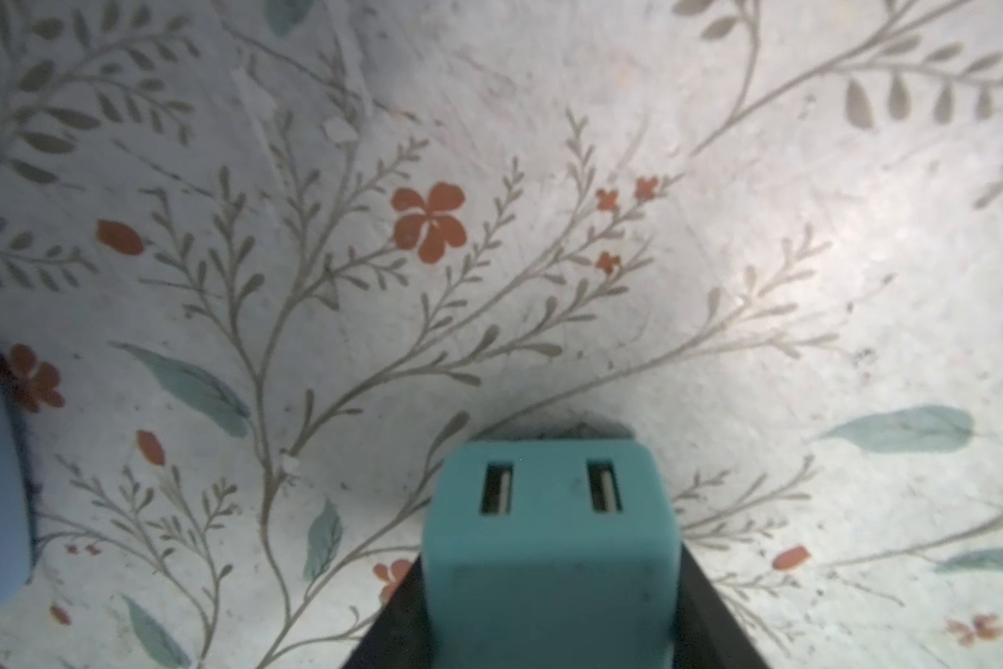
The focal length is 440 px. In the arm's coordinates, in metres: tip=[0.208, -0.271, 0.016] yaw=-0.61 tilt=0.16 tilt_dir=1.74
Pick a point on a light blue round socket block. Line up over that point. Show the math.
Light blue round socket block: at (566, 552)
Going straight down, the gripper lands at: (551, 530)
Gap right in the image ≈ 0.005 m
Gap up in the image ≈ 0.023 m, after correcting for the viewing angle (in raw pixels, the point is below the landing spot)
Image right, in the arm's axes = (cos(yaw), sin(yaw)) = (cos(-0.61), sin(-0.61)) = (0.820, -0.573)
Image up, in the arm's axes = (-sin(yaw), cos(yaw)) = (0.573, 0.820)
Move = gap right × image right + gap up × image up = 0.005 × (0.820, -0.573) + 0.023 × (0.573, 0.820) = (0.017, 0.016) m
Goal = tip + move = (0.208, -0.271) + (0.017, 0.016) = (0.225, -0.255) m
Distance to move = √(0.017² + 0.016²) = 0.023 m
Lined up already (within 0.02 m)? 0.023 ≥ 0.02, so no
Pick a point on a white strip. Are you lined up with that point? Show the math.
White strip: at (341, 13)
Going straight down, the gripper lands at: (551, 530)
Gap right in the image ≈ -0.032 m
Gap up in the image ≈ 0.096 m
Image right, in the arm's axes = (cos(yaw), sin(yaw)) = (cos(-0.61), sin(-0.61)) = (0.820, -0.573)
Image up, in the arm's axes = (-sin(yaw), cos(yaw)) = (0.573, 0.820)
Move = gap right × image right + gap up × image up = -0.032 × (0.820, -0.573) + 0.096 × (0.573, 0.820) = (0.029, 0.097) m
Goal = tip + move = (0.208, -0.271) + (0.029, 0.097) = (0.237, -0.174) m
Distance to move = √(0.029² + 0.097²) = 0.101 m
Lined up (within 0.02 m)? 0.101 ≥ 0.02, so no
